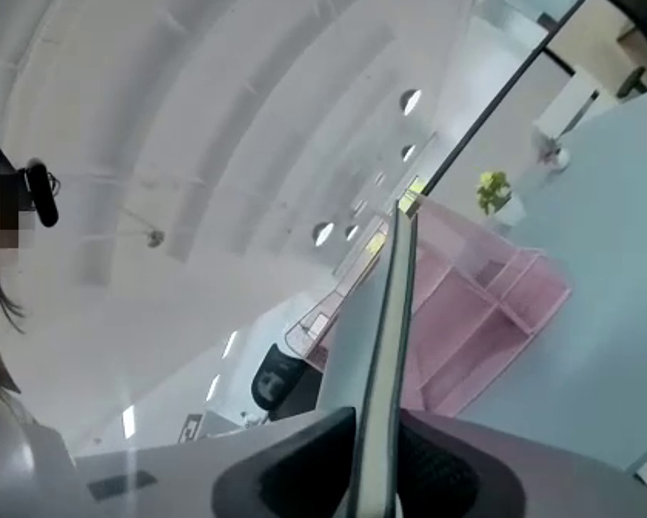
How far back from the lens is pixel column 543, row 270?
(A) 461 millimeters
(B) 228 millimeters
B
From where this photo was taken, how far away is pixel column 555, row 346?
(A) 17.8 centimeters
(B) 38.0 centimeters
A
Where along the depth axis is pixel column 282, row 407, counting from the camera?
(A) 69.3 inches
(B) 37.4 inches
B
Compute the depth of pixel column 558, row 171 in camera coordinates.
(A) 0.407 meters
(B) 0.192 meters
A
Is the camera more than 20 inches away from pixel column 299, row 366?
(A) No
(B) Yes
B
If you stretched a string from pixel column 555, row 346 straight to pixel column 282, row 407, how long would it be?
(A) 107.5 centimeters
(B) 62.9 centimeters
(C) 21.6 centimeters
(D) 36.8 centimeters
A
